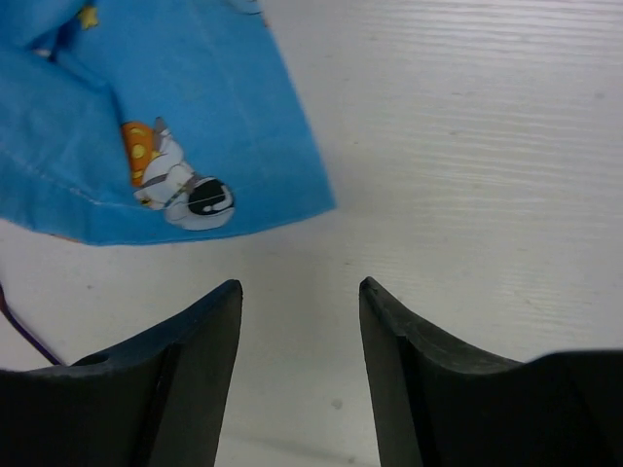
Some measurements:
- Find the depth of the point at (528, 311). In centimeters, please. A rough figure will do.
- The point at (528, 311) sits about 20 cm away.
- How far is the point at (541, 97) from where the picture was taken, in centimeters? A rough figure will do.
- Around 17 cm.
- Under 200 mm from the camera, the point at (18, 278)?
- no
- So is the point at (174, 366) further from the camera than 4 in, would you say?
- no
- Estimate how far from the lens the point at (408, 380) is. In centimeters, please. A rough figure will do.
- That's 7 cm.
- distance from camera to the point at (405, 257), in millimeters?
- 201 mm or so.
